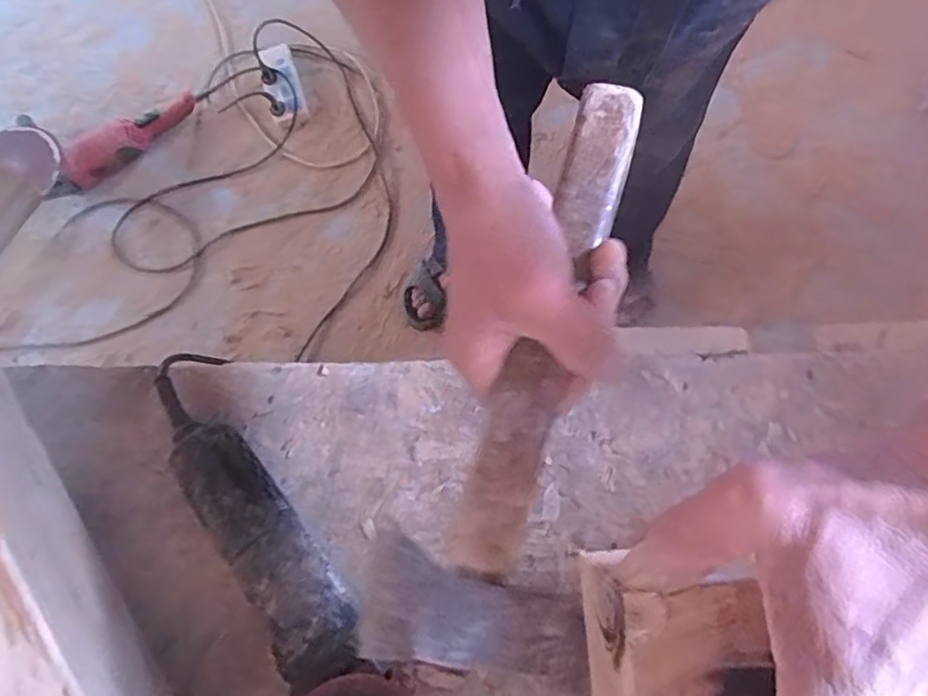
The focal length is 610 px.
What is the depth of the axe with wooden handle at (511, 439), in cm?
29.8
